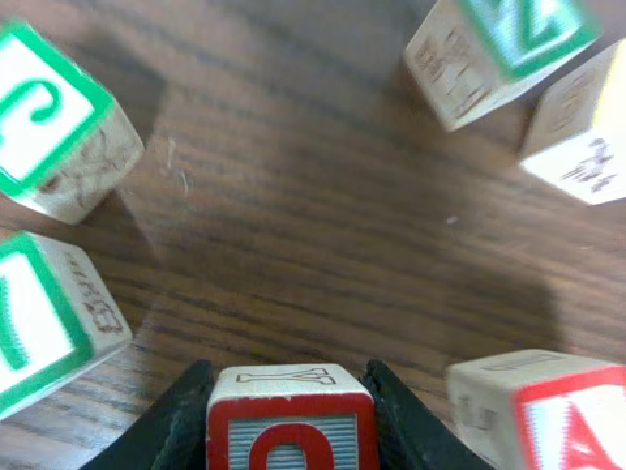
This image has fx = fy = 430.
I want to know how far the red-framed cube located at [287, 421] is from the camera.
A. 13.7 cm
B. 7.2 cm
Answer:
B
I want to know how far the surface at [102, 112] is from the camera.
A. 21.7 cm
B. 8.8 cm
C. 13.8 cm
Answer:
B
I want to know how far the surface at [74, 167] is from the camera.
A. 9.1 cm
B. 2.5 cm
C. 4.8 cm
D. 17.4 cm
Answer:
A
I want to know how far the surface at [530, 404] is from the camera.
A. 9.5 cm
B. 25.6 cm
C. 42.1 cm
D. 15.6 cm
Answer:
A
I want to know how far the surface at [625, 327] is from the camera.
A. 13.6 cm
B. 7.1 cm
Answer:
A
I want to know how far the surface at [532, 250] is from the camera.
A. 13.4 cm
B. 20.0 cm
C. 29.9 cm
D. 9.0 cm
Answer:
A
